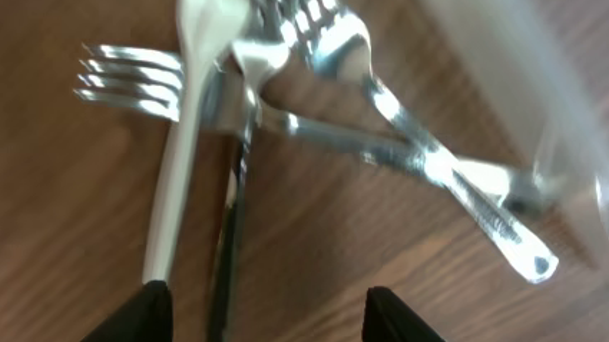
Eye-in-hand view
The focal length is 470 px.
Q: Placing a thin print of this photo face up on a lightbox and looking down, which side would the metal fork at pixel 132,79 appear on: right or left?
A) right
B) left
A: B
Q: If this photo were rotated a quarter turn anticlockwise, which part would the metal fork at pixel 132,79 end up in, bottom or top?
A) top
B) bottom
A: B
